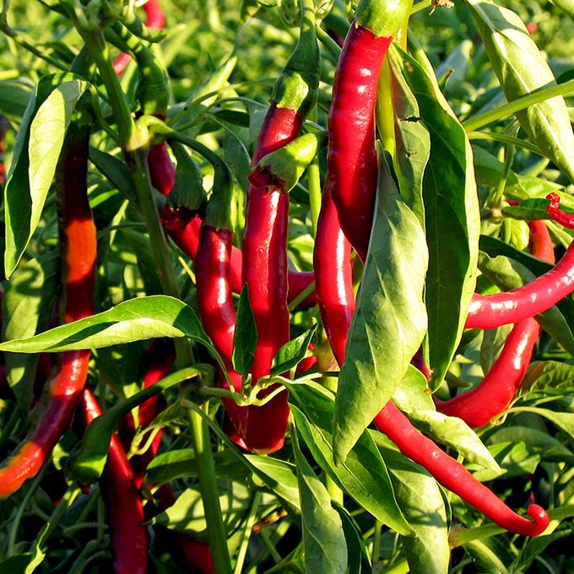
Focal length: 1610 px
Query: To grasp the curved red chili pepper at (x=72, y=311), what opening width is needed?
Result: 1.5 cm
Query: What is the distance between the green leaf at (x=446, y=215) and the curved red chili pepper at (x=72, y=311), measured point to point?
Result: 19.1 cm
Query: The wrinkled chili pepper at (x=272, y=235) — real length?
Result: 14.6 cm
